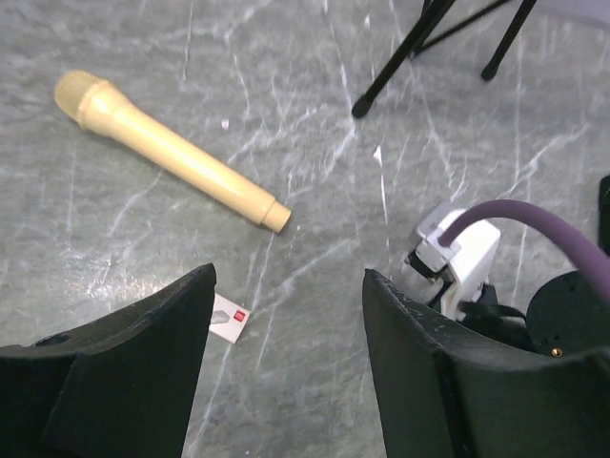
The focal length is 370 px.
The depth of the spot at (444,198) is 445 millimetres.
The depth of the spot at (541,326) is 171 millimetres.
The depth of the spot at (408,186) is 436 millimetres.
The depth of the spot at (405,185) is 436 millimetres.
The depth of the spot at (396,359) is 96 millimetres.
